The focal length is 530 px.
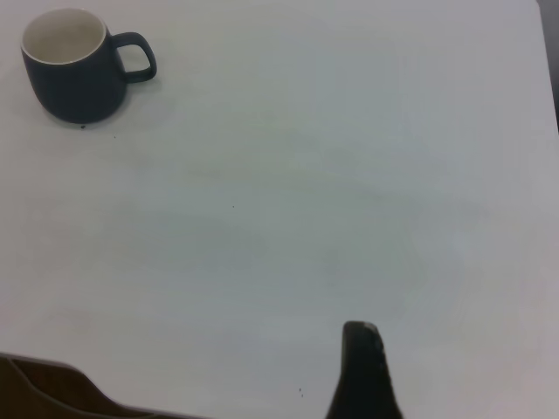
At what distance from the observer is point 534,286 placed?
0.509m

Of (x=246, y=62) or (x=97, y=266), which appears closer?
(x=97, y=266)

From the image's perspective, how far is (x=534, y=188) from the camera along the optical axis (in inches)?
22.04

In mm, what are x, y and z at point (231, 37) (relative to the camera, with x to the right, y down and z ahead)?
(-53, -213, 644)

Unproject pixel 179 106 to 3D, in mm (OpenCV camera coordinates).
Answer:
(-106, -119, 593)

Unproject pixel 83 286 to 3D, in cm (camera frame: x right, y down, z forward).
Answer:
(-17.6, 6.7, 49.2)

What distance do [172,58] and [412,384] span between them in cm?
43.9

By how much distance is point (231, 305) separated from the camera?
0.489 meters

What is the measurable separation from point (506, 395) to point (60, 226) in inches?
17.14

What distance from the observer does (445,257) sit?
1.706ft

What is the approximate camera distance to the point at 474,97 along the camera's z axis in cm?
61.5

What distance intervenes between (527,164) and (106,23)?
1.677 ft

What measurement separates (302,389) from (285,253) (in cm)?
12.7

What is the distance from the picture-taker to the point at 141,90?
602 mm

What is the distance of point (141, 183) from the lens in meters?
0.546

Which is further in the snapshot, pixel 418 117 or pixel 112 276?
pixel 418 117

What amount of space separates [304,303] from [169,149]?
0.219 meters

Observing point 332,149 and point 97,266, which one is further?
point 332,149

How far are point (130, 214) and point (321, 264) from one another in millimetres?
195

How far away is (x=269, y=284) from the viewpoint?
50.0cm

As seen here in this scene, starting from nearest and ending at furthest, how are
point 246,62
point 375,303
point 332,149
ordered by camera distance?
point 375,303 < point 332,149 < point 246,62

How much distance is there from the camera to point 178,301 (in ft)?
1.604

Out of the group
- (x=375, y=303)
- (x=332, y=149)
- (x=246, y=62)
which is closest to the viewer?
(x=375, y=303)
